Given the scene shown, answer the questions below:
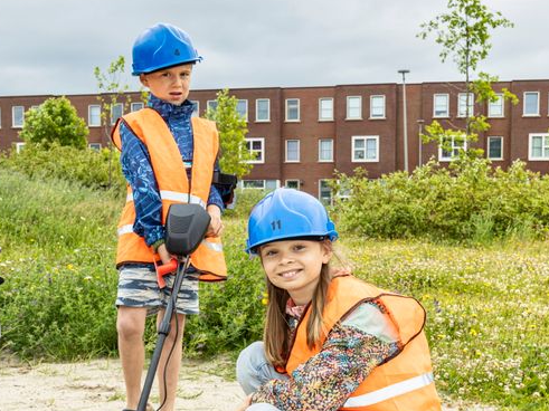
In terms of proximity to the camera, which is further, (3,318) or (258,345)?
(3,318)

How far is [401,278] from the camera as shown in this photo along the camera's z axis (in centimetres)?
782

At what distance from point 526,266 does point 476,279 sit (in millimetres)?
1164

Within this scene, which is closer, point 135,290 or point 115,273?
point 135,290

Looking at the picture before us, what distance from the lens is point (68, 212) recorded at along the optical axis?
12.6 meters

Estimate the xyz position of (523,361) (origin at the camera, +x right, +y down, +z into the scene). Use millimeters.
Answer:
(1561, 978, 4816)

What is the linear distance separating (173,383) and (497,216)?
9865mm

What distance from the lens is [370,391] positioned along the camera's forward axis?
2.66 meters

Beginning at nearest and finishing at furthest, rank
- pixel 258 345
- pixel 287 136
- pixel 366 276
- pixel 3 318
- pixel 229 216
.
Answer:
pixel 258 345 < pixel 3 318 < pixel 366 276 < pixel 229 216 < pixel 287 136

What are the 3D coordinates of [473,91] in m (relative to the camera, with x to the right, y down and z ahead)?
(4.18, -2.40, 16.56)

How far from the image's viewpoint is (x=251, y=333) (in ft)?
18.4

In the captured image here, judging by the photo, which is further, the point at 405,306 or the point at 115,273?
the point at 115,273

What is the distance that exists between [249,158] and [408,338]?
3519 centimetres

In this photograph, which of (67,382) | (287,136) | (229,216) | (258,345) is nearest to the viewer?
(258,345)

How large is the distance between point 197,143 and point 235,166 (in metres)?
31.2

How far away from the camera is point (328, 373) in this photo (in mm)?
2541

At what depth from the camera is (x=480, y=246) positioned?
1164 cm

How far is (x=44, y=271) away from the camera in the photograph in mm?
6564

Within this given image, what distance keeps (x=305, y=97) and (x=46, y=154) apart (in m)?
28.4

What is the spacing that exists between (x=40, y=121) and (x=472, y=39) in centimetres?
2979

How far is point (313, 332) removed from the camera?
268 centimetres

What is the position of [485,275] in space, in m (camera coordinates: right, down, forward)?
(2.22, 0.74, 8.12)

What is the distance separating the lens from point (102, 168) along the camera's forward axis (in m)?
19.5
